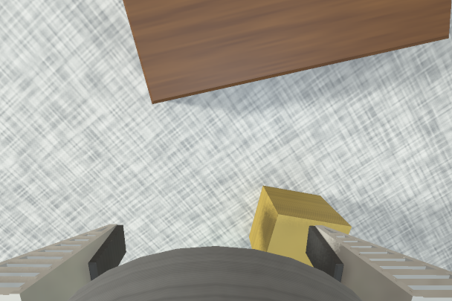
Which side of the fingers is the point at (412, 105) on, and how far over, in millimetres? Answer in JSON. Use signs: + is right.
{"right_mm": 109}

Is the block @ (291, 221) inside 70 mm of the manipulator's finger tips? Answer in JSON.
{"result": true}

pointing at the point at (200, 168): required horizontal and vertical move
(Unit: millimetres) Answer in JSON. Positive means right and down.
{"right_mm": -9, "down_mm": -12}

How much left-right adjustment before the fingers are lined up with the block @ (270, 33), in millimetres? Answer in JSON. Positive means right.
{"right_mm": 22}

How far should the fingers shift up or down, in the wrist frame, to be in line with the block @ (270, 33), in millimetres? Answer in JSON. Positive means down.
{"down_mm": -77}

